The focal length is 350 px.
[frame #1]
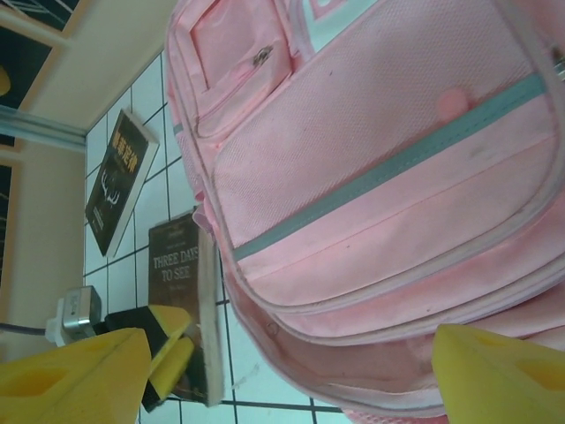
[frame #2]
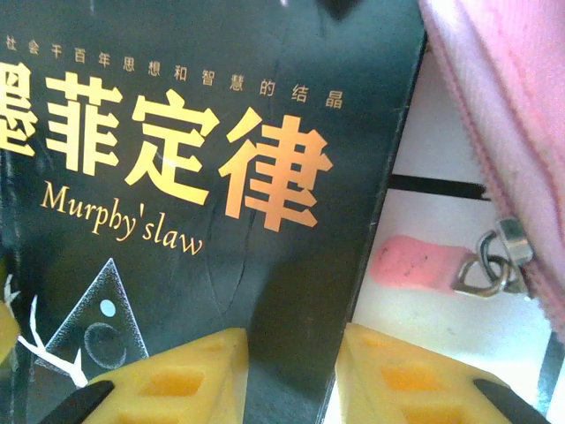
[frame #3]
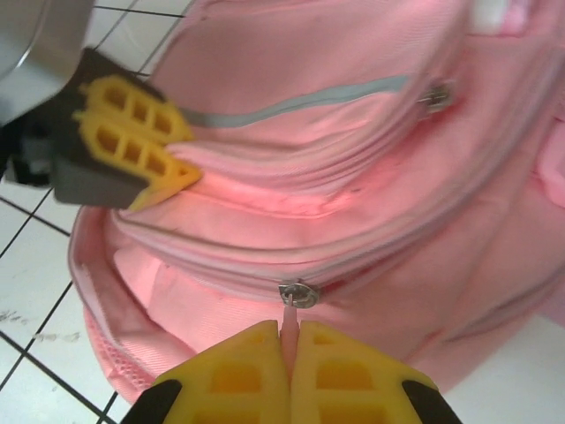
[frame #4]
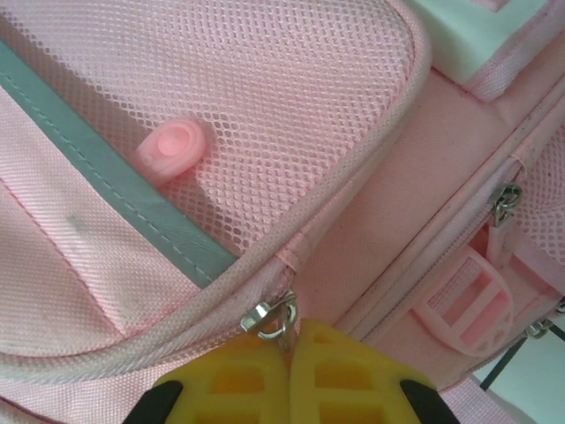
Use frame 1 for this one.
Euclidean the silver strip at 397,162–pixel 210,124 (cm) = 18.4
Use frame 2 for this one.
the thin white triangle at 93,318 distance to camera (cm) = 11.3
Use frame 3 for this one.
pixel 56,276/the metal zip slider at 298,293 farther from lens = pixel 56,276
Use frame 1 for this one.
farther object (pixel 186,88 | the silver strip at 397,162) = pixel 186,88
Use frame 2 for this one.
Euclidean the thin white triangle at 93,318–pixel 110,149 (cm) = 5.6
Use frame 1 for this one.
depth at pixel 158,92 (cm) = 53.6
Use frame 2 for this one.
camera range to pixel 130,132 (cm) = 9.4
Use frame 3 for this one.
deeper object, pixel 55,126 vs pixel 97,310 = pixel 97,310
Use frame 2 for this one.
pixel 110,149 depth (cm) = 9.7
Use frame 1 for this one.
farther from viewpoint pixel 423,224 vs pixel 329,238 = pixel 329,238
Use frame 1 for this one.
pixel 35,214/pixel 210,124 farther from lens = pixel 35,214
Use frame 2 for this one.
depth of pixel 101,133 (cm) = 9.8
